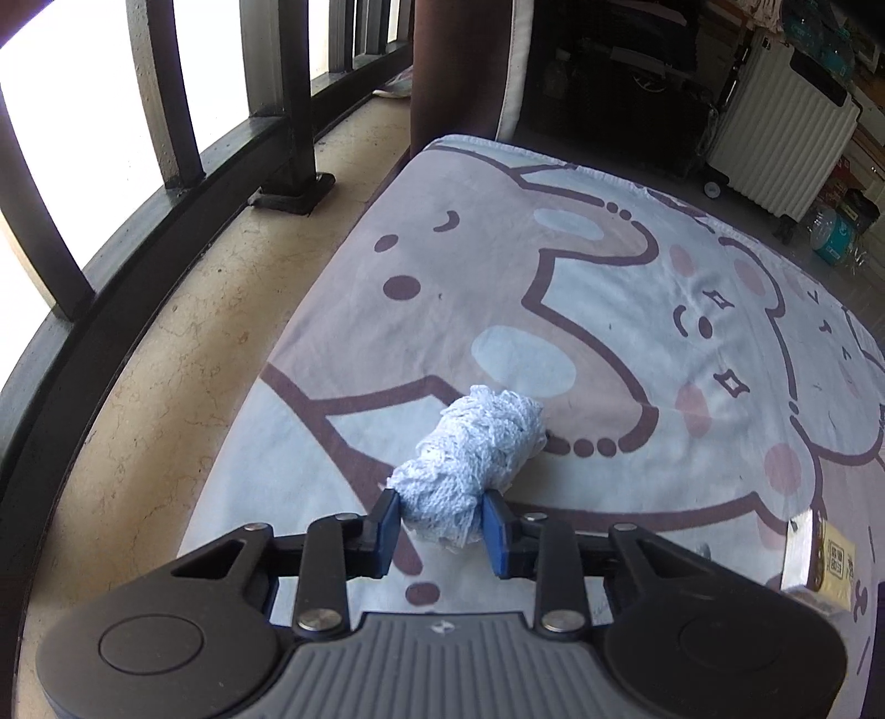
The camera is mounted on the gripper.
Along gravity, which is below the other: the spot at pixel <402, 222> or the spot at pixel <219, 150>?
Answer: the spot at pixel <402, 222>
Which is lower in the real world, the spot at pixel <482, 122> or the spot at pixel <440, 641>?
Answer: the spot at pixel <482, 122>
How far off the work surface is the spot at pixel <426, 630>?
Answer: 127 millimeters
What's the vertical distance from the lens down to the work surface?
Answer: 196 millimeters
